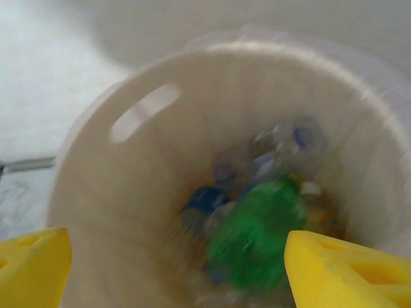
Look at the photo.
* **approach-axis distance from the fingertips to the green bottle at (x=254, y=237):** 11 cm
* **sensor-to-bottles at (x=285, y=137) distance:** 27 cm
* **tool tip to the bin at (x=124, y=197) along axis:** 20 cm
